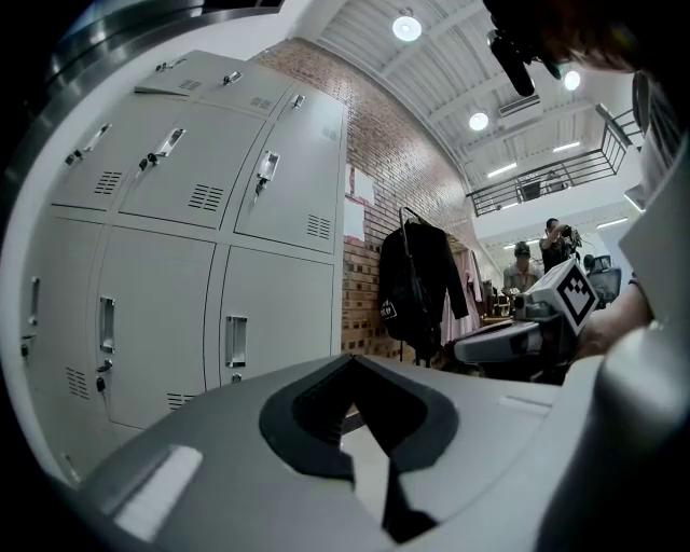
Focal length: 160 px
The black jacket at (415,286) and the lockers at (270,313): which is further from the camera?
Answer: The black jacket
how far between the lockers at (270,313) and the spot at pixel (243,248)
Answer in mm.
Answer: 154 mm
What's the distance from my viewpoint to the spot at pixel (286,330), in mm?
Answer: 345 mm
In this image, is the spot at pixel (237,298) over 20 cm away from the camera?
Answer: Yes
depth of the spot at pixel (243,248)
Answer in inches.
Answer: 12.5 in
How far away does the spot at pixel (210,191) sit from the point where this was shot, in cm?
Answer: 28.4 cm
